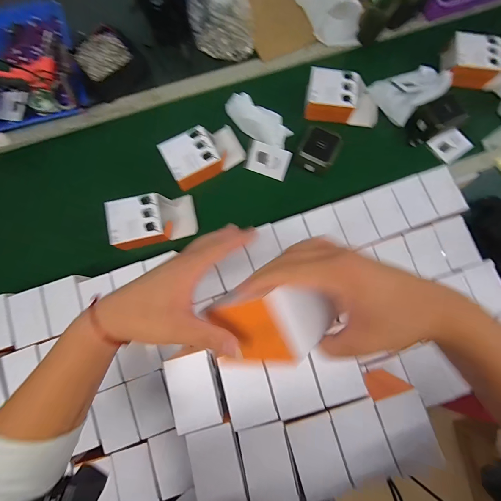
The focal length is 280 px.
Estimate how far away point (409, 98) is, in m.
0.68
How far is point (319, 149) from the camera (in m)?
0.65
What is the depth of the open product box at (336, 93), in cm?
68.8
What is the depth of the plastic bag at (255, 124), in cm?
65.5
